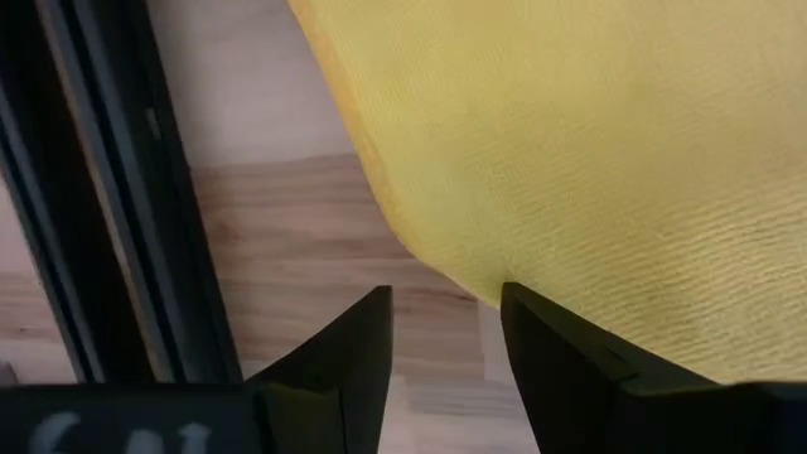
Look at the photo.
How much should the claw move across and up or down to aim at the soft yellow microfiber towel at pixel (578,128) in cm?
3.3 centimetres right; 4.5 centimetres up.

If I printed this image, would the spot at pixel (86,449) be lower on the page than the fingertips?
Yes.

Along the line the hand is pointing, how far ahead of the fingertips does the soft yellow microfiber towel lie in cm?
0.9 centimetres.

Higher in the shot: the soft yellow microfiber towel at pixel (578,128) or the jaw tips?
The soft yellow microfiber towel at pixel (578,128).

